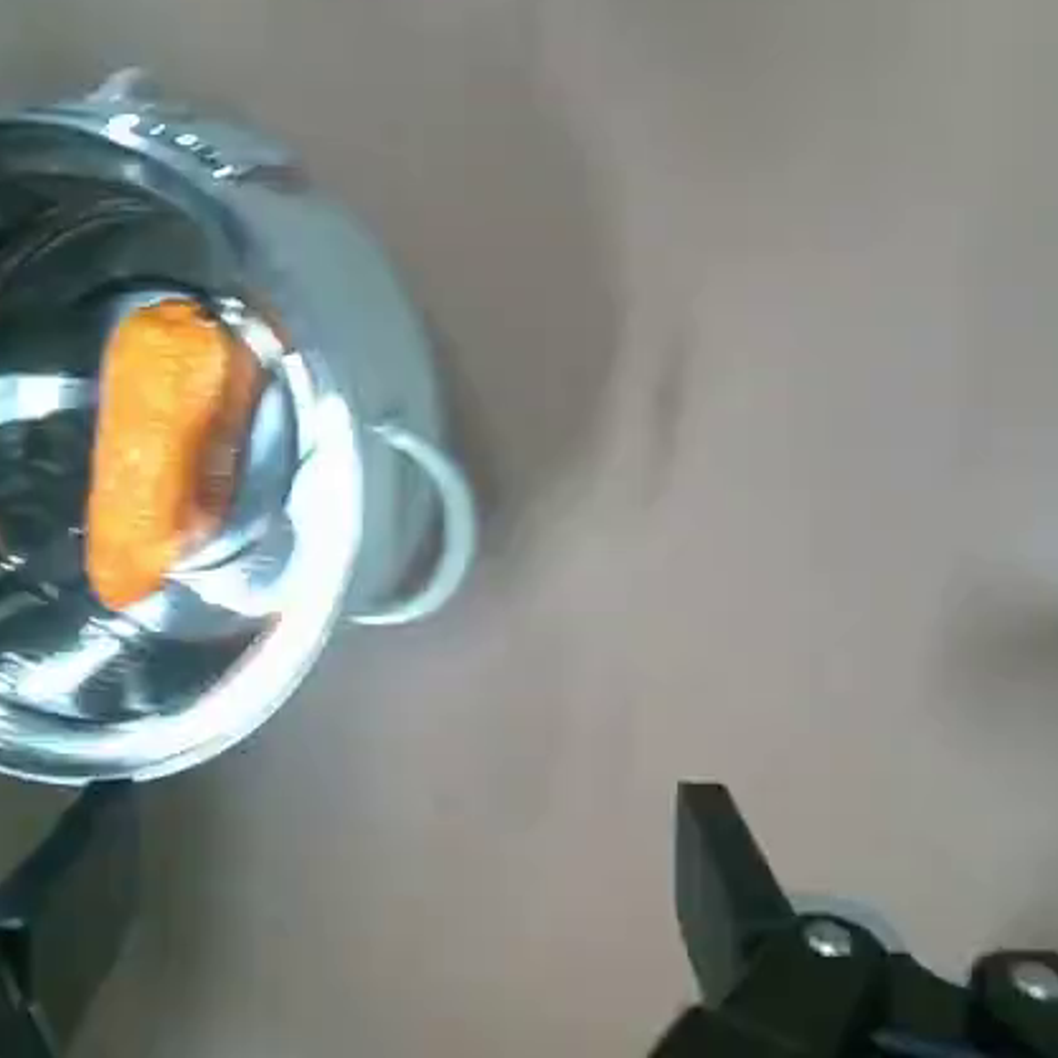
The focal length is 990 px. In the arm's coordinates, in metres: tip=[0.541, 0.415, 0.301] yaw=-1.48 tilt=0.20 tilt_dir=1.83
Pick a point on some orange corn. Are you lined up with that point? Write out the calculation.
Orange corn: at (178, 374)
Spot straight below the gripper: (578, 477)
Gap right in the image ≈ -0.155 m
Gap up in the image ≈ 0.051 m
Image right, in the arm's axes = (cos(yaw), sin(yaw)) = (cos(-1.48), sin(-1.48)) = (0.091, -0.996)
Image up, in the arm's axes = (-sin(yaw), cos(yaw)) = (0.996, 0.091)
Move = gap right × image right + gap up × image up = -0.155 × (0.091, -0.996) + 0.051 × (0.996, 0.091) = (0.037, 0.159) m
Target = tip + move = (0.541, 0.415) + (0.037, 0.159) = (0.578, 0.574) m
Length of the move = √(0.037² + 0.159²) = 0.163 m
Lined up (within 0.02 m)? 0.163 ≥ 0.02, so no
